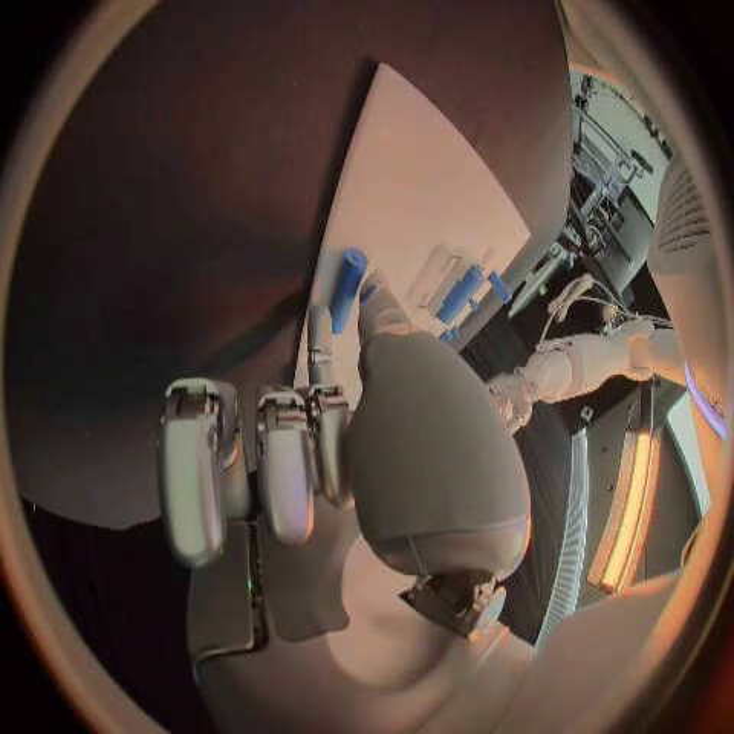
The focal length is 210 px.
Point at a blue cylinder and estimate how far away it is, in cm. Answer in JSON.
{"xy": [355, 260], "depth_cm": 10.5}
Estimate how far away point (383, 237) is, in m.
0.120
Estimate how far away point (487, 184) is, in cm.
12.5
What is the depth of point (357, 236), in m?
0.109
